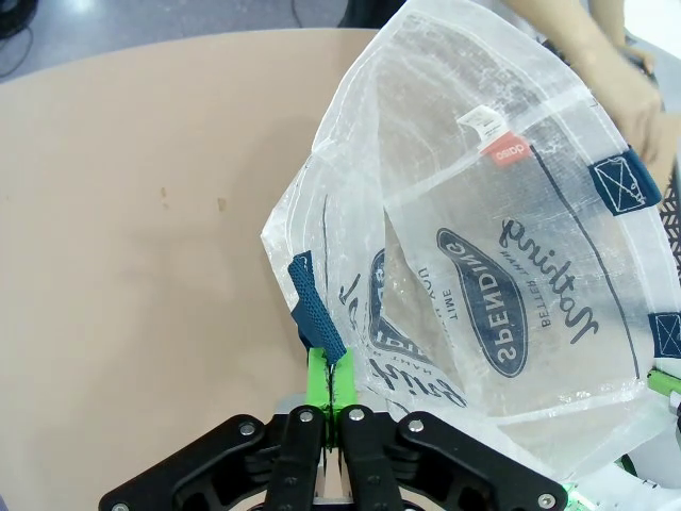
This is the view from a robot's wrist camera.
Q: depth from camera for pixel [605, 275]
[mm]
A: Around 209 mm
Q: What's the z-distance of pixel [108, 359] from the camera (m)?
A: Around 0.32 m
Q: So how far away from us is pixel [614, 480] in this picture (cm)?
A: Around 56 cm
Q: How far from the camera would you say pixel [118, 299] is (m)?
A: Around 0.33 m
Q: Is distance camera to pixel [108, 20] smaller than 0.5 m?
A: No
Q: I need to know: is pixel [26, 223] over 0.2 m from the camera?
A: Yes
